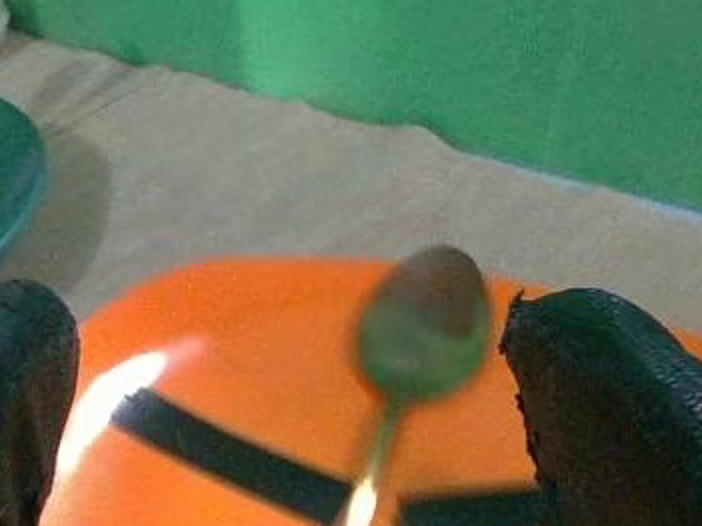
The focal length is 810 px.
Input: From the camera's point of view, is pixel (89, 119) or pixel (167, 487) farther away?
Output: Pixel (89, 119).
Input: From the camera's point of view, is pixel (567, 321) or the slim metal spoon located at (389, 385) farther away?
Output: The slim metal spoon located at (389, 385).
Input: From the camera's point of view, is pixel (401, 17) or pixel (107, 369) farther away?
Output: Pixel (401, 17).
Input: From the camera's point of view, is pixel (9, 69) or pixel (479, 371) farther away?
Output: Pixel (9, 69).
